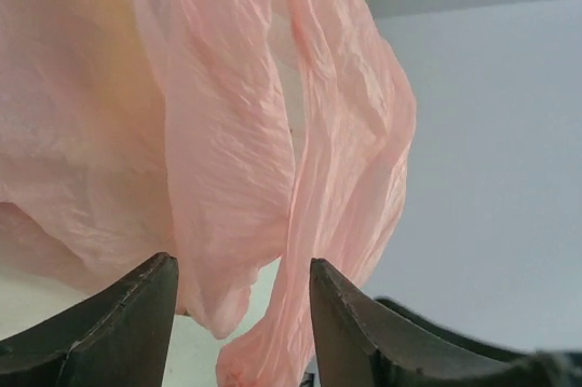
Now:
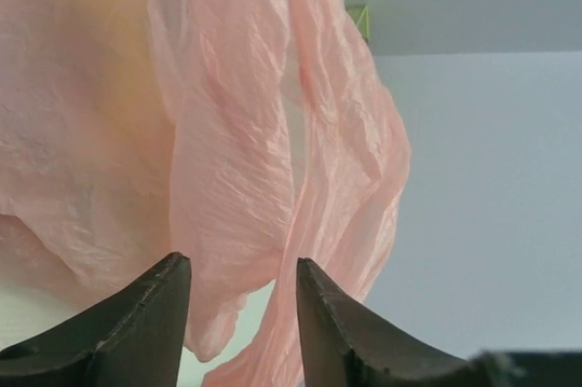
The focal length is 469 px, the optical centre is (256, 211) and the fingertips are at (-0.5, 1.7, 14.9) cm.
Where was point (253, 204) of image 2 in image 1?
[252, 170]
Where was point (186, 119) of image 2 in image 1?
[173, 84]
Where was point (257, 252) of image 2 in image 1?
[262, 222]
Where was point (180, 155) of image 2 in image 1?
[172, 125]
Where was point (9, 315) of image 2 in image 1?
[19, 305]
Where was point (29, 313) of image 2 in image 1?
[40, 301]
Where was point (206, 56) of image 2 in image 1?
[188, 14]
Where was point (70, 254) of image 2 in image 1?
[72, 238]
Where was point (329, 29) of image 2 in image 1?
out of view
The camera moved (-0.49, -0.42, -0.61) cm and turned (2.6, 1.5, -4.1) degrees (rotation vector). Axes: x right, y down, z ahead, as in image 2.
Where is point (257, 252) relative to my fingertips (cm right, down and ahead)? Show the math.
Match in image 1: (262, 222)
Lens distortion: small
Without the rotation = (262, 222) rotated by (-2.6, -1.5, 4.1) degrees = (248, 243)
Disparity in x = 248 - 257 = -9 px, too small to triangulate
Estimated depth ≈ 19.5 cm
Right of the camera = (x - centre x) × depth / focal length = (257 - 256) × 19.5 / 469 = 0.0 cm
Down from the camera = (y - centre y) × depth / focal length = (252 - 211) × 19.5 / 469 = 1.7 cm
From the fingertips = (right, down, depth) - fingertips = (0.0, 1.7, 19.5) - (-0.5, 1.7, 14.9) = (0.5, 0.0, 4.6) cm
Between the fingers? no
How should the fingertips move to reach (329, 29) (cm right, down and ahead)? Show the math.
Match in image 1: out of view, so can't triangulate
Estimated depth ≈ 17.9 cm
Right of the camera = (x - centre x) × depth / focal length = (329 - 256) × 17.9 / 469 = 2.8 cm
Down from the camera = (y - centre y) × depth / focal length = (29 - 211) × 17.9 / 469 = -6.9 cm
From the fingertips = (right, down, depth) - fingertips = (2.8, -6.9, 17.9) - (-0.5, 1.7, 14.9) = (3.3, -8.6, 3.0) cm
Between the fingers? no
